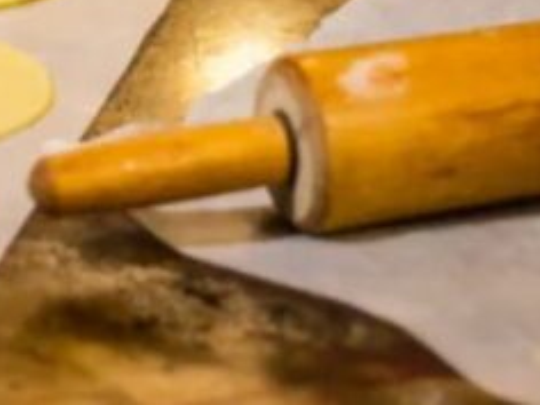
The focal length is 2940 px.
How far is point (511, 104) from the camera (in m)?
0.915
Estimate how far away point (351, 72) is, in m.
0.919
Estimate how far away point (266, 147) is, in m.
0.911
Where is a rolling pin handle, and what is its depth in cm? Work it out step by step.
Pixel: (163, 168)
Edges: (30, 186), (289, 147)
Span in pixels = √((289 - 30)² + (186 - 147)²) = 262 px
Physical span ≈ 8.0 cm
Distance = focal length · physical span / span in pixels = 2940 · 8.0 / 262 = 89.8 cm
